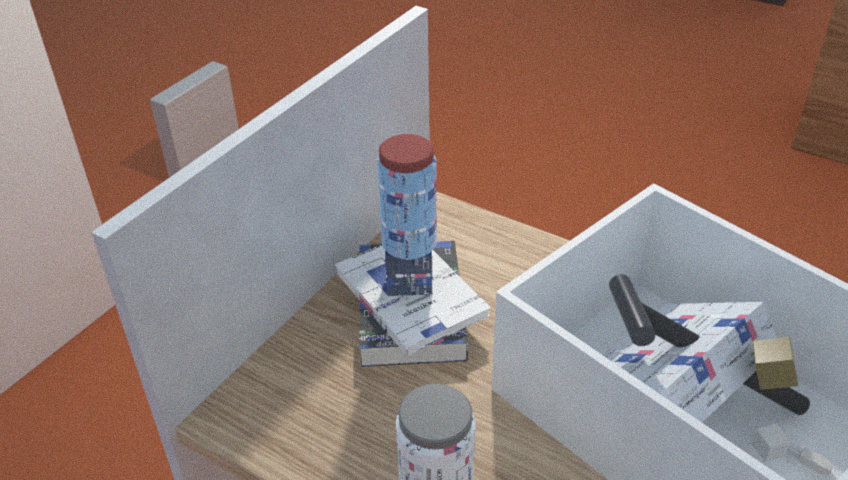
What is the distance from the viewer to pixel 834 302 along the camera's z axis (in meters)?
1.016

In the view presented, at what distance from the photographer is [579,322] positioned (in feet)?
3.863

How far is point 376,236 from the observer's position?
1348 mm

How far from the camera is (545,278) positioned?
1.049 meters

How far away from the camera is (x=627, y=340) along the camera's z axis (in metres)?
1.094

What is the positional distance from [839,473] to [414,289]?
553mm

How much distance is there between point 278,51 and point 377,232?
2365 mm

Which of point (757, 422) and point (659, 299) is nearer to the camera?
point (757, 422)

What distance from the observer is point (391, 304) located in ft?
3.808

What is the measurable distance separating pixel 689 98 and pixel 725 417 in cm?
234.0

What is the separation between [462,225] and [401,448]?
1.717ft

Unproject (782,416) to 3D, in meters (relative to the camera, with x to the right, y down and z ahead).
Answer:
(0.437, 0.215, 1.069)

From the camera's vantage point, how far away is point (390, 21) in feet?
12.215

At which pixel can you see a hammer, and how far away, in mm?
(682, 337), 1000 mm

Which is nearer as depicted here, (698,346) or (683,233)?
(698,346)

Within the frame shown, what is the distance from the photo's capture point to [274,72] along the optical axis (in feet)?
11.167

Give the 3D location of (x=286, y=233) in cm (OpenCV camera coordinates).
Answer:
(-17.8, -0.8, 113.8)

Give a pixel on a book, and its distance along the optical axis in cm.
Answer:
[413, 311], 115.0 cm

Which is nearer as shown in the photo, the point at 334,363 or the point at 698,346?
the point at 698,346
